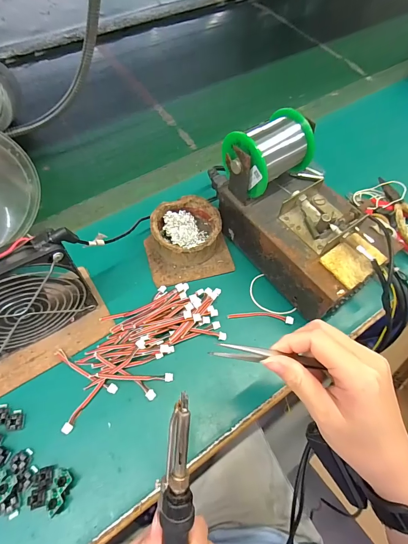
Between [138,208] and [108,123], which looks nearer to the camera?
[138,208]

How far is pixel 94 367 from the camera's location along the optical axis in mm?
316

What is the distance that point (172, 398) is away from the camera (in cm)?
30.8

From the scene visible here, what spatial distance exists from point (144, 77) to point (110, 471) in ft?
2.123

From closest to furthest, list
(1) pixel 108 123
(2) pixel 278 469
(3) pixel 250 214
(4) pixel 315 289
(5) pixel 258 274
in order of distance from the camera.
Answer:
(4) pixel 315 289, (3) pixel 250 214, (5) pixel 258 274, (2) pixel 278 469, (1) pixel 108 123

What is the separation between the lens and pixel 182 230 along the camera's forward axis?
15.89 inches

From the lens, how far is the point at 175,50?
0.643 meters

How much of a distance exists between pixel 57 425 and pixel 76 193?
11.95 inches

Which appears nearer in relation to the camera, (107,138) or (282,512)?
(282,512)

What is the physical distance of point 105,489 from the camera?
0.271m

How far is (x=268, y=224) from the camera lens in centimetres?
33.9

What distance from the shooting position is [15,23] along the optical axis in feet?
2.220

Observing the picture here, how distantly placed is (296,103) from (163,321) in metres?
0.503

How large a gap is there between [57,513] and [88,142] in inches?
19.38

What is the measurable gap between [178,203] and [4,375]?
10.65 inches

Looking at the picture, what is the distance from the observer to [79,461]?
0.284m

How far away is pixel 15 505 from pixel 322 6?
132.5cm

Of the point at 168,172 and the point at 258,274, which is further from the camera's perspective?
the point at 168,172

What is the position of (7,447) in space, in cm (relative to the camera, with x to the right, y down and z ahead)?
(-17.9, 16.0, 28.2)

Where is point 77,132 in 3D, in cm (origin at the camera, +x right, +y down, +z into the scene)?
(-21.5, -23.6, 52.5)

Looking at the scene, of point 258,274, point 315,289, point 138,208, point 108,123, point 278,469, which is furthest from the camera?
point 108,123

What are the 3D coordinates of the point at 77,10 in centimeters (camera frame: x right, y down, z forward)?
(-28.1, -58.3, 69.0)

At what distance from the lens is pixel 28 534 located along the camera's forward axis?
0.844ft
